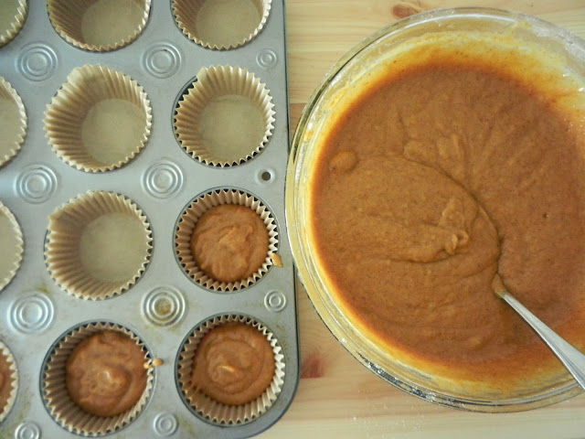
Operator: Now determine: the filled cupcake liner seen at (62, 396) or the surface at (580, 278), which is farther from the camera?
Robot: The filled cupcake liner seen at (62, 396) is farther.
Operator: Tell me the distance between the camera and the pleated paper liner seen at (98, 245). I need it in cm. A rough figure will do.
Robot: 36 centimetres from the camera.
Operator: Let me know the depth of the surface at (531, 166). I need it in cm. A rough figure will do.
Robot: The camera is 29 centimetres from the surface at (531, 166).
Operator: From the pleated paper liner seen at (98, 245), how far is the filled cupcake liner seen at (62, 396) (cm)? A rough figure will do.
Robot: I get 9 centimetres.
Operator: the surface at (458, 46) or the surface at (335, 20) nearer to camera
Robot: Going with the surface at (458, 46).
